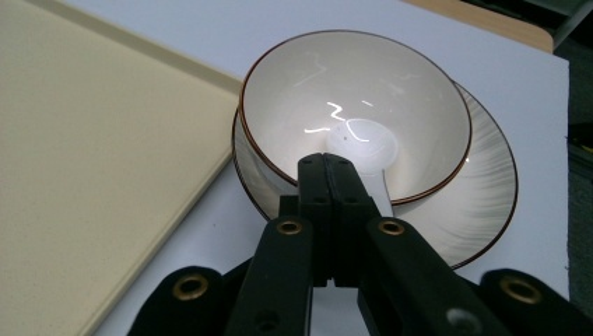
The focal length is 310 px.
Query: Camera-to-pixel (290, 164) range in inches? No need to be exact. Don't use digits.
Result: Seven inches.
Query: How much extra depth does pixel (189, 45) have over pixel (225, 212) in inches? No need to be exact. Don't use digits.
Result: Three inches.
Query: How far from the camera would you say pixel (585, 202) is in inches? No need to be exact. Don't use digits.
Result: Forty-one inches.
Query: Check whether the distance from the camera to pixel (508, 177) exceeds 4 inches.
Result: Yes.
Query: I'd like the distance from the camera to pixel (119, 179). Answer in inches. No need to be exact. Don't use digits.
Result: Eight inches.
